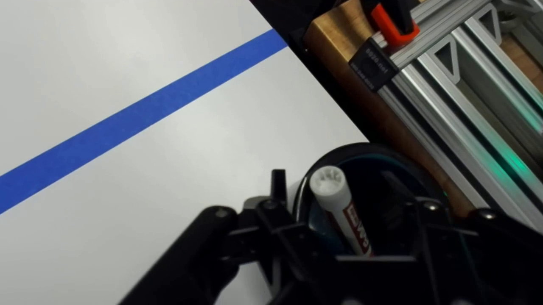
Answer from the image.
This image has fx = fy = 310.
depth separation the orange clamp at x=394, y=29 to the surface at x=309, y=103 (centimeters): 4.2
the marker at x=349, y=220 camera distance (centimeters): 17.6
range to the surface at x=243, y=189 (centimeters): 25.4
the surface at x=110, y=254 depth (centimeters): 21.9
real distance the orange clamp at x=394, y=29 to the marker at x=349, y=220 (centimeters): 16.7
